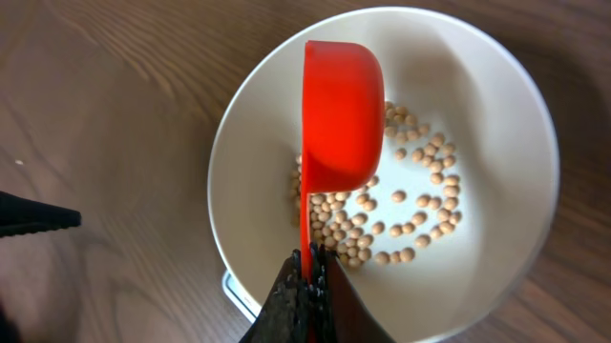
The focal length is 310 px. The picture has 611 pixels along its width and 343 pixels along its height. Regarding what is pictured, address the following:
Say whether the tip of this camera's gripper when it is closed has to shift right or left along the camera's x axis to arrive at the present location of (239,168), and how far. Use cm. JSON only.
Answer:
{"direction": "left", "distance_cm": 4.0}

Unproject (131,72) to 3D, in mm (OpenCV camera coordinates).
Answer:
(-231, -131, 414)

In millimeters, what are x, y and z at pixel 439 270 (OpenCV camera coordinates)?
(73, 54, 165)

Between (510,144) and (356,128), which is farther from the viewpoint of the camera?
(510,144)

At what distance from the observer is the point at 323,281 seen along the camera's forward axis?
7.6 cm

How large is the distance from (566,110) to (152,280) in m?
0.381

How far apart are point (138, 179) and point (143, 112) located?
3.38 inches

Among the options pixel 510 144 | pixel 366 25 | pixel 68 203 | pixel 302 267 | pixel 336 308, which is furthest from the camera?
pixel 68 203

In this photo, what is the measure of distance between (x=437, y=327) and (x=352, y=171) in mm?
75

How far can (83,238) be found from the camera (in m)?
0.382

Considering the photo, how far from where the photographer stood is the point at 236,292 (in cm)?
25.6

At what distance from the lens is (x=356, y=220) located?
7.78 inches

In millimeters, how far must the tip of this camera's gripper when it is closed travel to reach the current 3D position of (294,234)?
118

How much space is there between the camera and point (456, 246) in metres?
0.168

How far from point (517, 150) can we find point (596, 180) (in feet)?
0.325

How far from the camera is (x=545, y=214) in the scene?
110 mm

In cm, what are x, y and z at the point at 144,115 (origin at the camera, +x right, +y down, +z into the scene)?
(-19.6, -6.7, 38.2)

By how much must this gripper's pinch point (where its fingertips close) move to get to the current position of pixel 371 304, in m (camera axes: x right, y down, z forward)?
(0.037, 0.037, 0.070)

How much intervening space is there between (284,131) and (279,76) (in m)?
0.040

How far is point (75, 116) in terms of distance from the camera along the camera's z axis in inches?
17.70

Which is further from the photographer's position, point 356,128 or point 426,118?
point 426,118

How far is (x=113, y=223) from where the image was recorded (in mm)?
364

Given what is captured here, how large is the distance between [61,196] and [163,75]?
0.740ft

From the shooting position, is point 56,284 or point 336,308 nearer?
point 336,308

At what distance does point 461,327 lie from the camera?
0.371 feet

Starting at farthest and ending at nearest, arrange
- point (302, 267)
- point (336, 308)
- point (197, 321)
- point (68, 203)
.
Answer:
point (68, 203)
point (197, 321)
point (302, 267)
point (336, 308)

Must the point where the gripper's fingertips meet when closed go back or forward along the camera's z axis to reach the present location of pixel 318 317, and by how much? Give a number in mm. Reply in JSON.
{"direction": "back", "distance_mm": 31}
